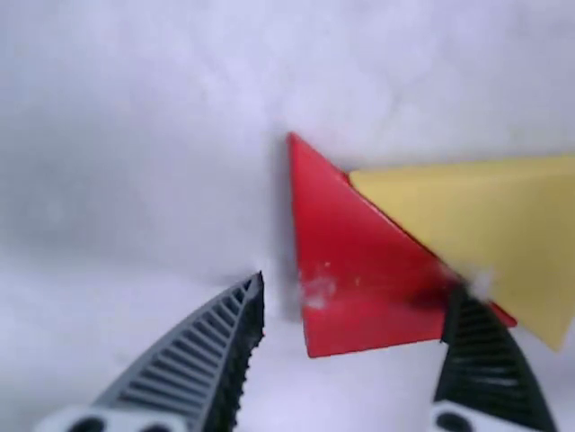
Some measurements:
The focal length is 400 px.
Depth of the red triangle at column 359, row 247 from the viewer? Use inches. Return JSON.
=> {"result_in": 4.2}
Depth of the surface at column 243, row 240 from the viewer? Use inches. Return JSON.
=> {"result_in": 4.3}
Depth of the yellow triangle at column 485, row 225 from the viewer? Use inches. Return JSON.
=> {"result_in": 4.2}
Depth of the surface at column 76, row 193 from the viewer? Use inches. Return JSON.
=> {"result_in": 4.1}
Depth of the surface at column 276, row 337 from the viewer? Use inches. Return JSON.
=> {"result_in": 5.2}
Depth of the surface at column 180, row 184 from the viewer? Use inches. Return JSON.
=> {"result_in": 4.0}
